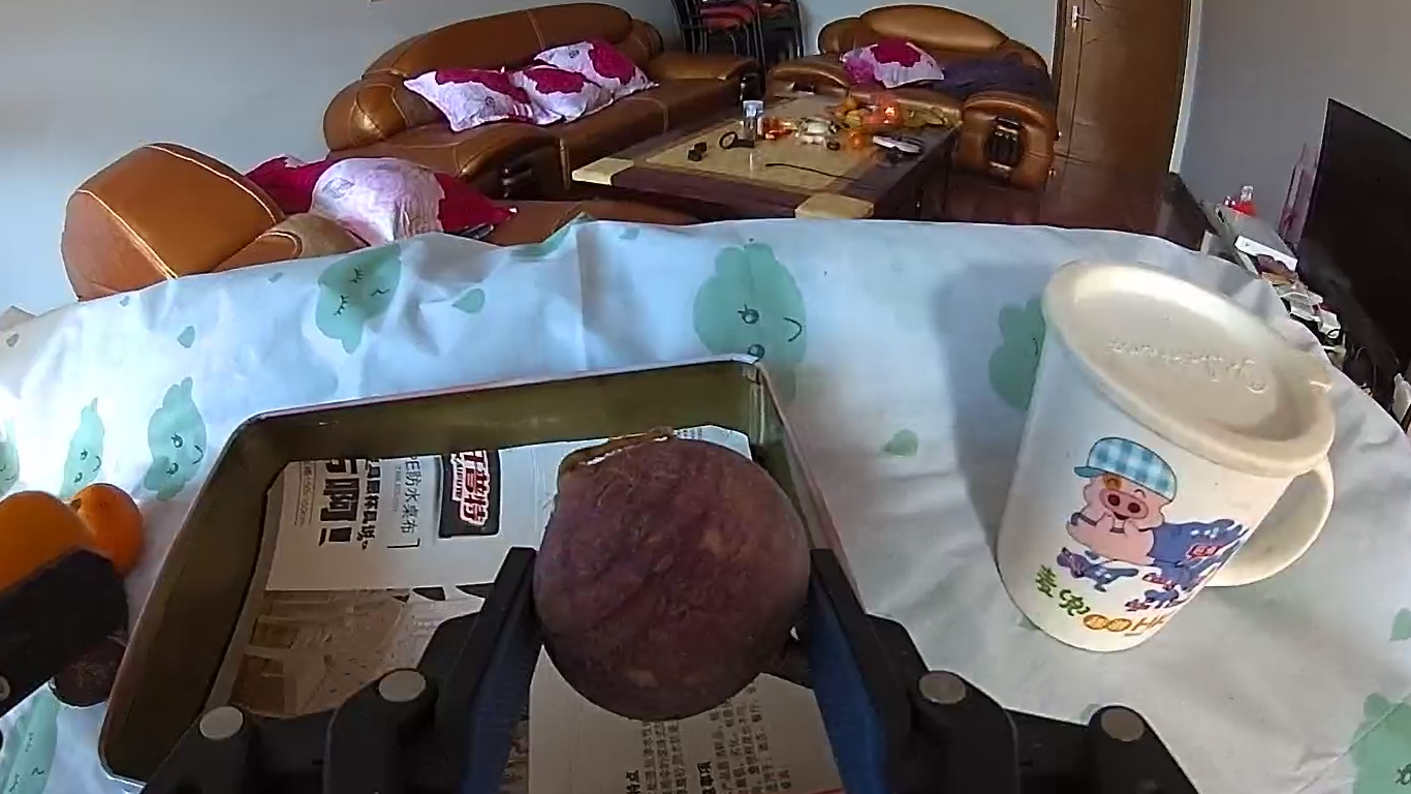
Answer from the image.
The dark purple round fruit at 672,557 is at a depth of 9.2 cm.
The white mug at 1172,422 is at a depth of 10.6 cm.
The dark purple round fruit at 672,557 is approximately 4.2 cm in width.
